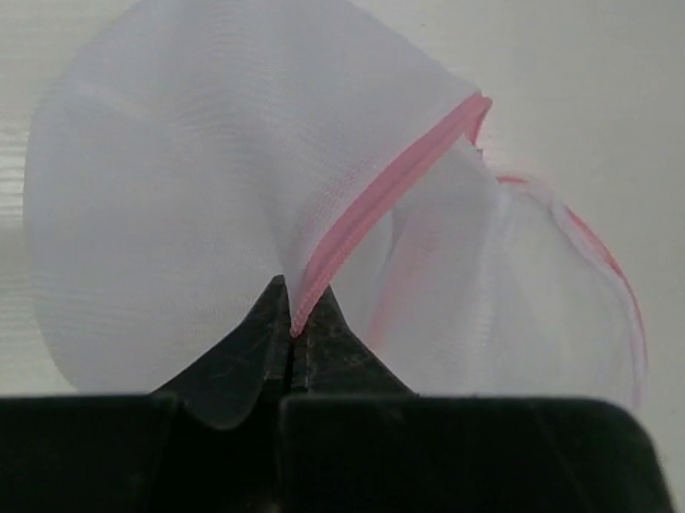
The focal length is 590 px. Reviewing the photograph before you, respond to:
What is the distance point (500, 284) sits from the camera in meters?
0.300

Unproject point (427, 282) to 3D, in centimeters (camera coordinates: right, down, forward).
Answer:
(4.2, 1.3, 29.3)

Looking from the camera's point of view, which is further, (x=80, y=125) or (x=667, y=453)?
(x=667, y=453)

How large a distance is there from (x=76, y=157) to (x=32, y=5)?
0.062m

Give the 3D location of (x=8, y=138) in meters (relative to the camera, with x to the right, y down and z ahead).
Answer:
(-0.132, -0.047, 0.225)

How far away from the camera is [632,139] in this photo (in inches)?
12.18

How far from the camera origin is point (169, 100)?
24.5 cm

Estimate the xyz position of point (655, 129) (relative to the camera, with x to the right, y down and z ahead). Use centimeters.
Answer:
(16.6, -6.8, 31.3)

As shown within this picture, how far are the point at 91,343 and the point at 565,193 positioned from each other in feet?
0.768

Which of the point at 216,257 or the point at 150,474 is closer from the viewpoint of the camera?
the point at 150,474

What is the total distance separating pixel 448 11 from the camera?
27.4 cm

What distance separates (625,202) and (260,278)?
194 mm

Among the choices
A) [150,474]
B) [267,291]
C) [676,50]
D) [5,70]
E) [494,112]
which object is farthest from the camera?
[676,50]

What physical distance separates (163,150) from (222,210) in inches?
1.41

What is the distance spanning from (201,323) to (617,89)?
239mm

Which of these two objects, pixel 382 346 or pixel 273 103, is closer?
pixel 273 103

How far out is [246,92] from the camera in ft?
0.825

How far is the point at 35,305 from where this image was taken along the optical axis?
234 mm

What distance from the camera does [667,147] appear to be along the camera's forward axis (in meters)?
0.316

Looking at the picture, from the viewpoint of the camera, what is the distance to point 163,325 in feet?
0.837

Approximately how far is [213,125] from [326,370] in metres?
0.186

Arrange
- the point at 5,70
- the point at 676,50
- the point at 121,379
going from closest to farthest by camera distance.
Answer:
1. the point at 5,70
2. the point at 121,379
3. the point at 676,50

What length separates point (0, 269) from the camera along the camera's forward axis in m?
0.229
